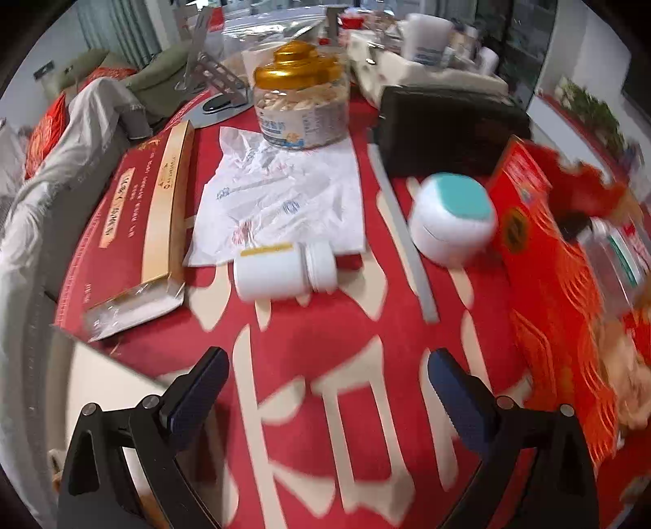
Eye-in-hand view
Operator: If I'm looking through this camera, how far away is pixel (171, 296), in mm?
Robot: 167 mm
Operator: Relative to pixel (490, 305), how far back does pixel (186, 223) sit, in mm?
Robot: 44 mm
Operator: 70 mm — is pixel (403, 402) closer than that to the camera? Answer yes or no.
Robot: no
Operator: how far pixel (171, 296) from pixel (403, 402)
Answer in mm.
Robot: 181 mm
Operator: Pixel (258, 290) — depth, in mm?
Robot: 149 mm
